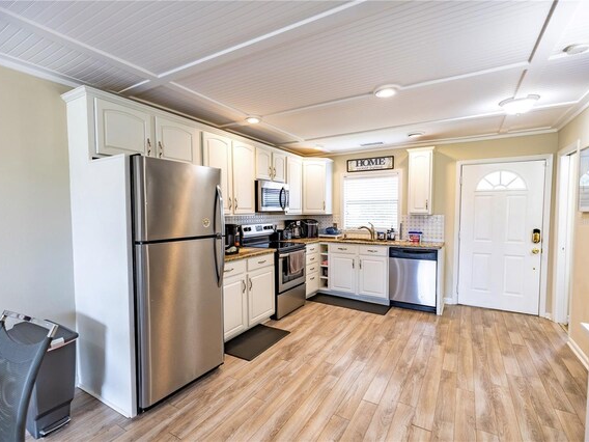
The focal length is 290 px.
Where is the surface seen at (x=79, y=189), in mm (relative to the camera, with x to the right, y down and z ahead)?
(-1614, -237, 2135)

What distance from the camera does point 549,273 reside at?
12.4 feet

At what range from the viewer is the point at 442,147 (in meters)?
4.32

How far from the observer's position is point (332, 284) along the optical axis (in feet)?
15.1

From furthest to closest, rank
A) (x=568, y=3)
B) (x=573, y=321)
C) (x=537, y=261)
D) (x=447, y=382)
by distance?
(x=537, y=261)
(x=573, y=321)
(x=447, y=382)
(x=568, y=3)

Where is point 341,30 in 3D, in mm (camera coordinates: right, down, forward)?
(264, -1077, 1668)

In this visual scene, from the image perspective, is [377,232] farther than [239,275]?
Yes

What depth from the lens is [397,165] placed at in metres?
4.64

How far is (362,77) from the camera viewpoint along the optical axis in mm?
2257

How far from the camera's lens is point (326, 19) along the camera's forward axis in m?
1.54

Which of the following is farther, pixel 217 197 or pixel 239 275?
pixel 239 275

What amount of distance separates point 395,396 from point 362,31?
246 centimetres

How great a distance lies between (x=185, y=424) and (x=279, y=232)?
276 centimetres

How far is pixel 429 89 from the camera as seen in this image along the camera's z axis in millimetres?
2489

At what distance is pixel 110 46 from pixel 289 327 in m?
3.07

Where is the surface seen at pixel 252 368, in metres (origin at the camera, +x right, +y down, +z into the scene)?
(-0.37, 1.31, 2.57)

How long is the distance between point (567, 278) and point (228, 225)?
408 cm

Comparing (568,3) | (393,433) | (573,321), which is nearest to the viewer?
(568,3)

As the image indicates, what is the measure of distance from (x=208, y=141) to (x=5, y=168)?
5.33 ft

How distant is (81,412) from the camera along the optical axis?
1984mm

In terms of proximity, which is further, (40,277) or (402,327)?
(402,327)

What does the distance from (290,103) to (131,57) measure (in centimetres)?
138

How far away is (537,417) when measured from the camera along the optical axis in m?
1.99
